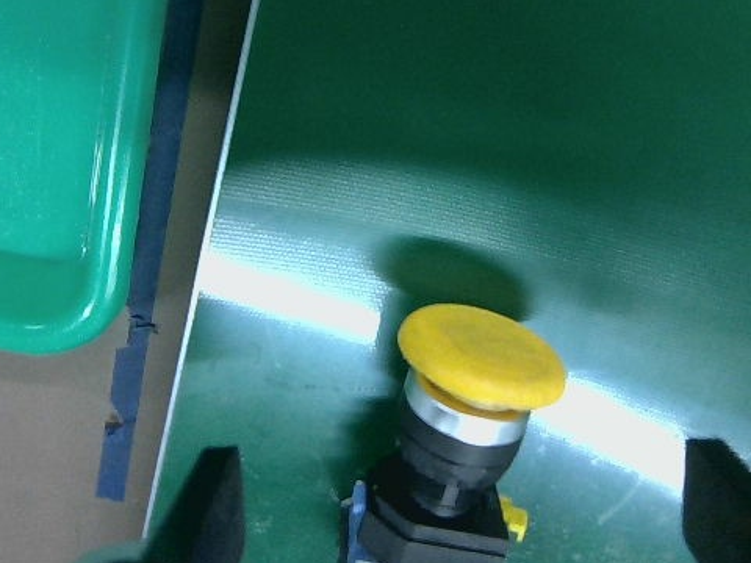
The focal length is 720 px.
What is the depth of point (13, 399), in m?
0.249
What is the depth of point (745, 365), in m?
0.179
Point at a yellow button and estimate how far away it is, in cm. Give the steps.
Pixel: (471, 352)
Edge pixels: (406, 320), (559, 397)
Apparent size = √((559 − 406)² + (397 − 320)²) = 171 px
Physical size ≈ 3.9 cm
Depth = focal length × physical size ÷ apparent size = 720 × 3.9 ÷ 171 = 16.4 cm
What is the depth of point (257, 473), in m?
0.183
